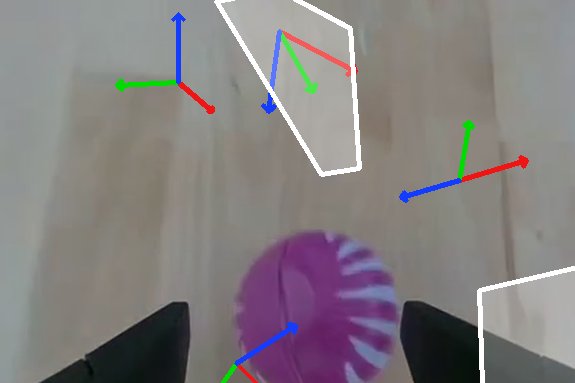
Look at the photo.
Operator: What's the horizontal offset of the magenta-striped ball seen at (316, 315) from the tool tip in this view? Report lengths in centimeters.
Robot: That's 0.7 cm right.
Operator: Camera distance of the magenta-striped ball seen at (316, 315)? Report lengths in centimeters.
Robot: Roughly 13.0 cm from the viewpoint.
